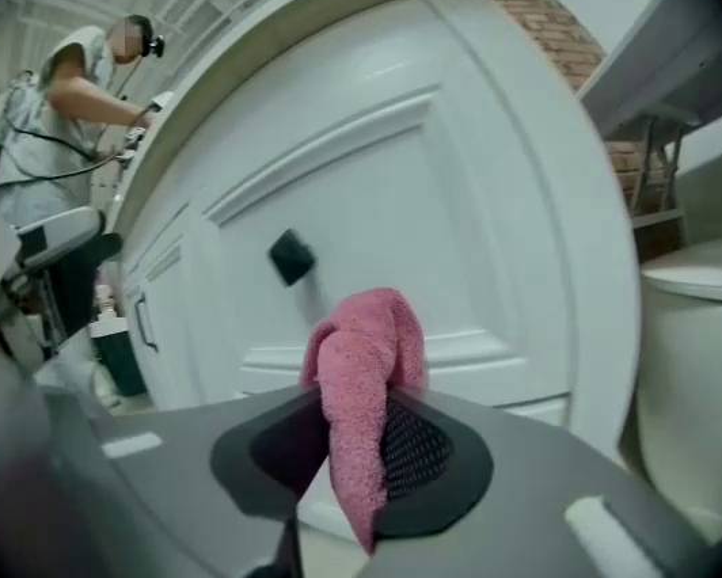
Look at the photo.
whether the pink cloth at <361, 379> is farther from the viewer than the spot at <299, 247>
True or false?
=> False
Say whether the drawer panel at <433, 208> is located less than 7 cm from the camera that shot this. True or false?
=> False
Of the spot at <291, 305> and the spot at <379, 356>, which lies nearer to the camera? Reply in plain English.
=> Depth-wise, of the spot at <291, 305> and the spot at <379, 356>, the nearer is the spot at <379, 356>.
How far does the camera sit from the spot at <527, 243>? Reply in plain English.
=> The camera depth at the spot at <527, 243> is 8.7 cm.
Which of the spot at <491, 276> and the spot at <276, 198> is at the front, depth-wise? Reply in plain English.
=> Out of the spot at <491, 276> and the spot at <276, 198>, closest to the camera is the spot at <491, 276>.
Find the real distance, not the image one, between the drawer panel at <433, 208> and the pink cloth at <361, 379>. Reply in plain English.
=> The distance separating the drawer panel at <433, 208> and the pink cloth at <361, 379> is roughly 9.5 cm.
